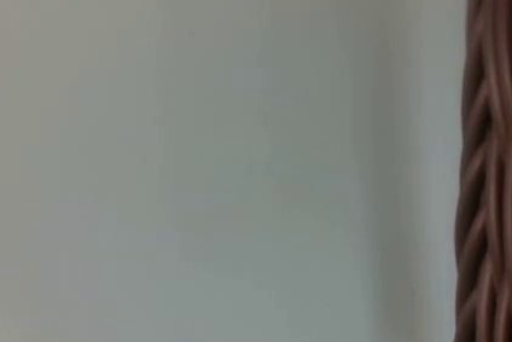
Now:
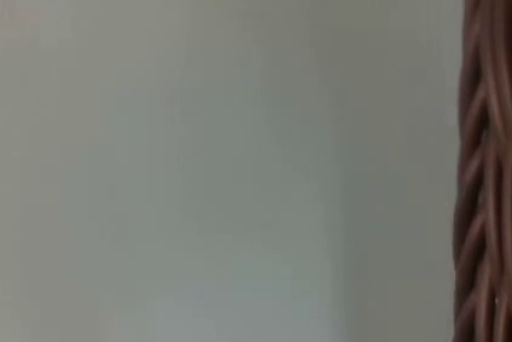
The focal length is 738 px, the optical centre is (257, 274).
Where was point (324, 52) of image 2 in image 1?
[335, 20]
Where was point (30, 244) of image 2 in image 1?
[85, 160]
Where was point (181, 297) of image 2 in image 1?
[206, 216]
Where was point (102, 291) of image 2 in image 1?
[140, 204]
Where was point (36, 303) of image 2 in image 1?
[88, 209]
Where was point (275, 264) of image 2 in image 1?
[287, 195]
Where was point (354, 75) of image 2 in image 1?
[361, 41]
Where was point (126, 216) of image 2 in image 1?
[162, 145]
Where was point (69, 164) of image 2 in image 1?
[119, 99]
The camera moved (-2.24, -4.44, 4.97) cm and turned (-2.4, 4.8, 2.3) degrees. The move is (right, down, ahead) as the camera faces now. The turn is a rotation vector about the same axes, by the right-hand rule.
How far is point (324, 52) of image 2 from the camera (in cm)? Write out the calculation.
In image 1: (335, 20)
Lens distortion: small
Without the rotation = (335, 20) rotated by (2.4, -4.8, -2.3) degrees = (263, -16)
Disparity in y = -16 - 52 = -68 px
Pixels from centre = -16 - 274 = -290 px
Depth = (focal length * move down - pixels from centre * move ahead) / disparity = (738 * (-4.44) - (-290) * 4.97) / (-68) = (-3276.72 - (-1441.3)) / (-68) = -1835.42 / (-68) = 27.0 cm
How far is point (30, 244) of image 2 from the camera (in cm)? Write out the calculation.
In image 1: (85, 160)
Lens distortion: small
Without the rotation = (85, 160) rotated by (2.4, -4.8, -2.3) degrees = (12, 133)
Disparity in y = 133 - 244 = -111 px
Pixels from centre = 133 - 274 = -141 px
Depth = (focal length * move down - pixels from centre * move ahead) / disparity = (738 * (-4.44) - (-141) * 4.97) / (-111) = (-3276.72 - (-700.77)) / (-111) = -2575.95 / (-111) = 23.2 cm
